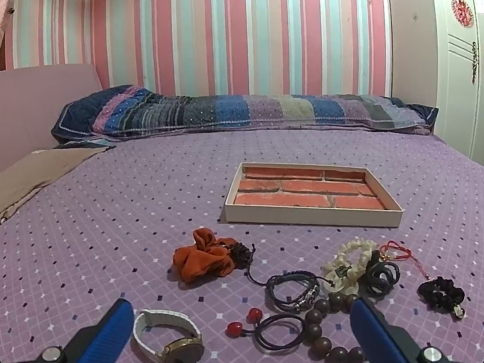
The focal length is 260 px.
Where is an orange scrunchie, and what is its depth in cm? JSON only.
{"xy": [205, 258], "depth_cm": 32.4}
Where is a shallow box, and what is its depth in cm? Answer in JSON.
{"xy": [267, 192], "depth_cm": 58.2}
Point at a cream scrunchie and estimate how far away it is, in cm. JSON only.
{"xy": [345, 285], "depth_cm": 30.2}
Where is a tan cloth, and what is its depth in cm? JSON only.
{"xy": [26, 173], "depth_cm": 73.8}
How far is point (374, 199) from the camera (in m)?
0.54
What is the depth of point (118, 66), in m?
1.62
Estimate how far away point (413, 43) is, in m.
1.19
